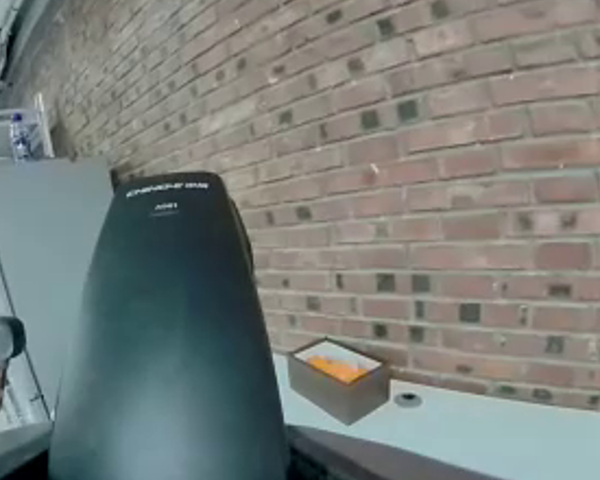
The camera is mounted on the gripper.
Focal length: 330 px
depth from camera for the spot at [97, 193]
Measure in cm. About 107.3 cm.
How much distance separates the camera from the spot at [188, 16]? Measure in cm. The depth is 87.5 cm.
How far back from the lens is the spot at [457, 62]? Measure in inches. Maybe 24.3 in.
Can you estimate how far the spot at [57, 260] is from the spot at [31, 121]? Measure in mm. That's roughly 1015 mm.
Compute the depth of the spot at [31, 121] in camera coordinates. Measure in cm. It's about 132.2 cm away.
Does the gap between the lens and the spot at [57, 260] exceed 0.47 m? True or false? true
